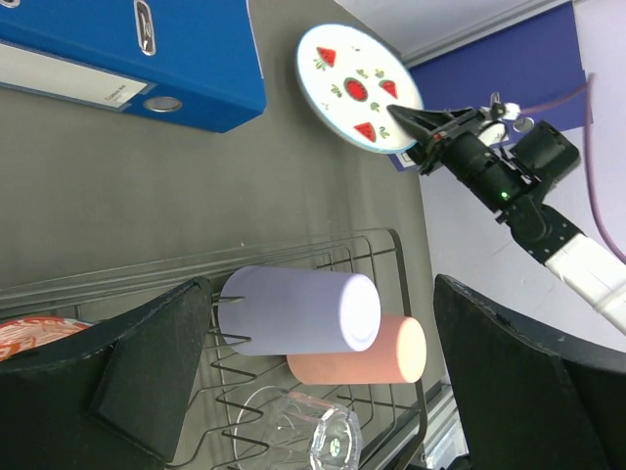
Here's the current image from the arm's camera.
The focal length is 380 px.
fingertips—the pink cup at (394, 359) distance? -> 225 millimeters
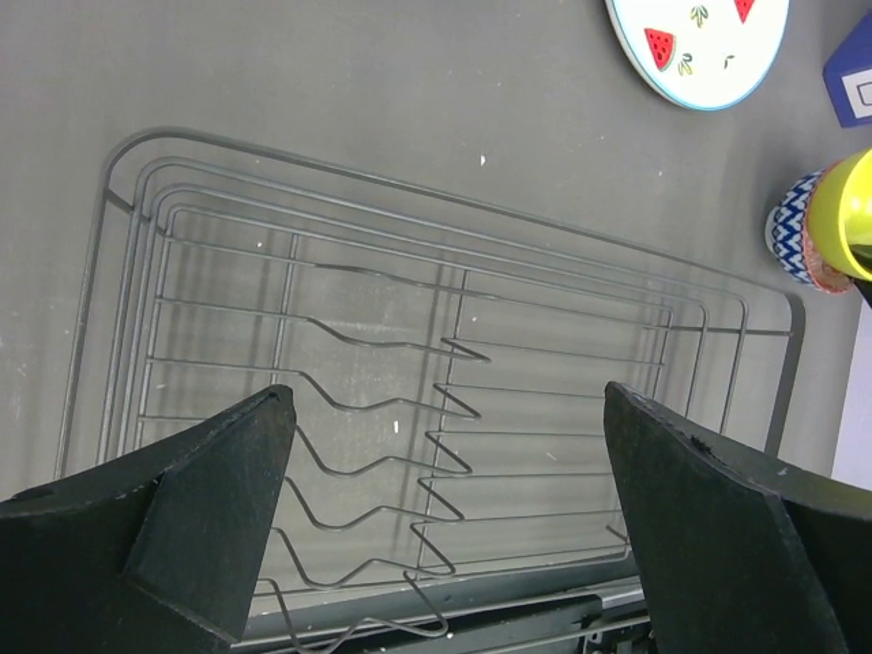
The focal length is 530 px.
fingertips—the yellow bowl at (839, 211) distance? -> 424 millimeters
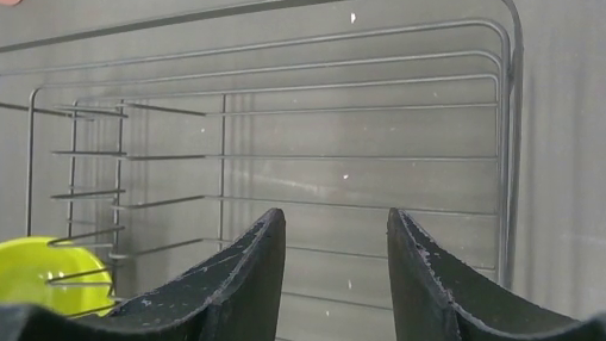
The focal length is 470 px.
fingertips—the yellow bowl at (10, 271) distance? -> 313 millimeters
